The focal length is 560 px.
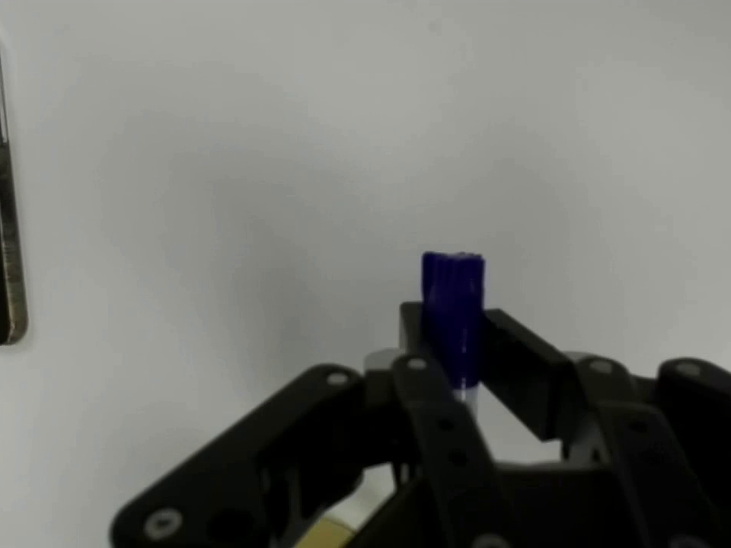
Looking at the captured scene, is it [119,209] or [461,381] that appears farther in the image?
[119,209]

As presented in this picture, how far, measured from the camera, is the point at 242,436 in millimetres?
101

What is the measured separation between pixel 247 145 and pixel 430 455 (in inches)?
7.48

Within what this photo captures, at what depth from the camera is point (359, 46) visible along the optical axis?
0.239m

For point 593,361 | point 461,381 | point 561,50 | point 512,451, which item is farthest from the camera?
point 512,451

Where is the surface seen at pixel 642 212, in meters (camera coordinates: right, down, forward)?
(0.121, -0.027, 0.246)

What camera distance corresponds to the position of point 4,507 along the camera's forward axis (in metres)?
0.281

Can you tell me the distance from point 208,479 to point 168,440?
200 mm

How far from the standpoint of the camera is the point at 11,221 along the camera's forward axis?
0.254 metres

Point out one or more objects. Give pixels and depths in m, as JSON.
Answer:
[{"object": "marker", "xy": [454, 319], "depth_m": 0.158}]

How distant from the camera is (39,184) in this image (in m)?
0.253

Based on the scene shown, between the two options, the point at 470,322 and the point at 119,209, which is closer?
the point at 470,322

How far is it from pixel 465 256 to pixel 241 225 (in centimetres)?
12.5

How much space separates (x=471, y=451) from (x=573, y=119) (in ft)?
0.628

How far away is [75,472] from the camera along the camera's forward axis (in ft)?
0.905

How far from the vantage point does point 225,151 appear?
0.813ft

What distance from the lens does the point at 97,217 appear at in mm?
255

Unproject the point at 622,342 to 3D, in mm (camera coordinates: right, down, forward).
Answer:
(117, 31, 255)
